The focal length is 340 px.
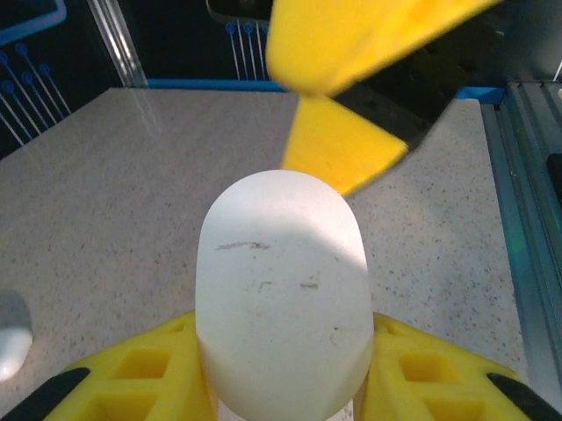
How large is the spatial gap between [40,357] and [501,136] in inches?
22.54

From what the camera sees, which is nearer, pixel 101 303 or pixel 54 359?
pixel 54 359

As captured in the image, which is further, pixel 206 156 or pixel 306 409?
pixel 206 156

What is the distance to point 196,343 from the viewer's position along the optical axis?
0.072 meters

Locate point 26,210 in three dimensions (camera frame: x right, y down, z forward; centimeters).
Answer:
(-32.6, 0.0, 43.3)

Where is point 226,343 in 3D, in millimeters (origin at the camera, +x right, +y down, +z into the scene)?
(-11, 28, 71)

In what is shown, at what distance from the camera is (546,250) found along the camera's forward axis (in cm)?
31.0

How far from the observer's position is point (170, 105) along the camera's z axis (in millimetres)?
621

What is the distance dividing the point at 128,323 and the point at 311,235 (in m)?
0.273

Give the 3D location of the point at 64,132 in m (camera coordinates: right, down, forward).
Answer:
(-0.378, -0.136, 0.591)

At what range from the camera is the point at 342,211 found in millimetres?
82

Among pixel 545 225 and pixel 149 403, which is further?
pixel 545 225

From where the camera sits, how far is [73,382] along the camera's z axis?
0.059 metres

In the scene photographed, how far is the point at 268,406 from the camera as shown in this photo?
0.228 feet

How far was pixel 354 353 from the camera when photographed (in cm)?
6.9

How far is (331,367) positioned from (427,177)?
14.36 inches

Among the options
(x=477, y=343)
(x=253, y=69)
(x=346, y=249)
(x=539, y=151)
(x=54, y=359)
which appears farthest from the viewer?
(x=253, y=69)

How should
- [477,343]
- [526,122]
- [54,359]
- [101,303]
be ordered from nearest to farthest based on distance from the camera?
[477,343] → [54,359] → [101,303] → [526,122]

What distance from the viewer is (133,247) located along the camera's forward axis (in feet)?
1.187

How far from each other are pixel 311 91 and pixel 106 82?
78.3 centimetres

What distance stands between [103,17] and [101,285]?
587mm

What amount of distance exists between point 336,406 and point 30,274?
39.0cm

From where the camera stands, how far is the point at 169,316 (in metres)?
0.295
